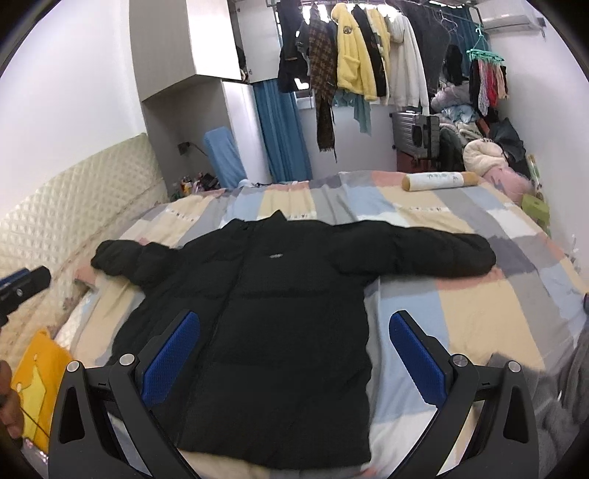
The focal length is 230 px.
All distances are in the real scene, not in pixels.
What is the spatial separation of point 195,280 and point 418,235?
0.561 meters

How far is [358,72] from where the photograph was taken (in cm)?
100.3

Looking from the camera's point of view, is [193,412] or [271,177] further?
[271,177]

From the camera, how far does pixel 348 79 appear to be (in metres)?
1.026

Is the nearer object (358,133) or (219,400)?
(219,400)

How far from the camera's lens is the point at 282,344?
14.30 inches

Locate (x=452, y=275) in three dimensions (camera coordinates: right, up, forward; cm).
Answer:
(37.5, -7.0, 43.2)

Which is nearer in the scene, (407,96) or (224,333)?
(224,333)

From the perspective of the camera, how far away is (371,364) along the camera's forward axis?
0.311 meters

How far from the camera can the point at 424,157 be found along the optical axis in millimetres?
1597

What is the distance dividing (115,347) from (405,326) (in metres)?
0.573

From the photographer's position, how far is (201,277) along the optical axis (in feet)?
1.837

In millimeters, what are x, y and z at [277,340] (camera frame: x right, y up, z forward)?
(-27, -165, 371)

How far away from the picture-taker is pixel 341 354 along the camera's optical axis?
334mm

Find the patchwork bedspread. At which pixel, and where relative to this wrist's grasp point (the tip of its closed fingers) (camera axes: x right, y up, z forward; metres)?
[478,313], offset (0.395, -0.107, 0.214)

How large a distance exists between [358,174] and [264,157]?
1.361m

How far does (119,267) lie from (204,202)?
59.0 centimetres

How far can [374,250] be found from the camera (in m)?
0.480
